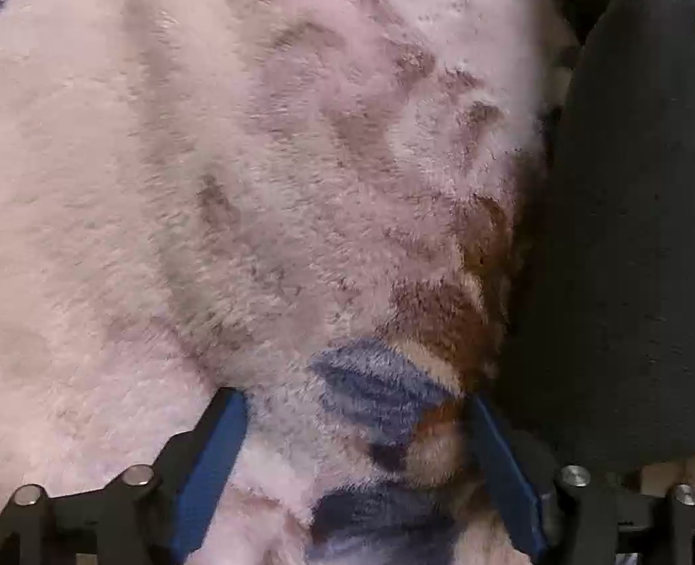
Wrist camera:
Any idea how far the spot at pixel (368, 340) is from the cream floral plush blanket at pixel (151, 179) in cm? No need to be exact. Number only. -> 8
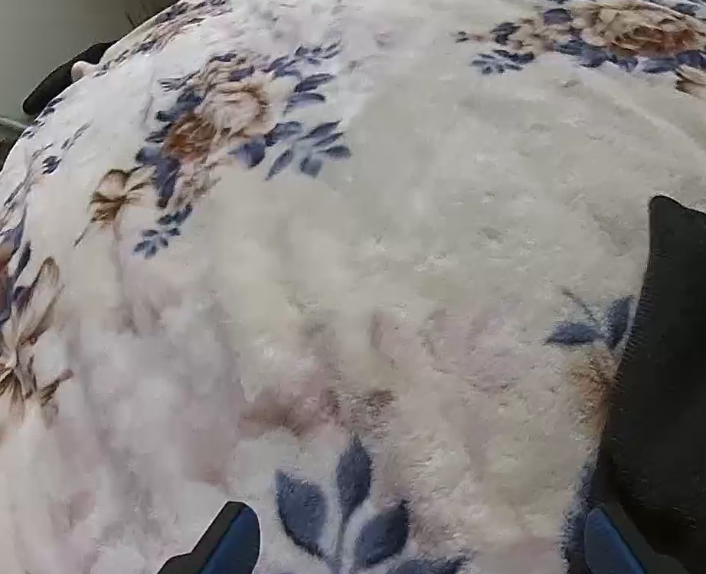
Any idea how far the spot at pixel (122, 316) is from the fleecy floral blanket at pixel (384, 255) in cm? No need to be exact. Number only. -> 13
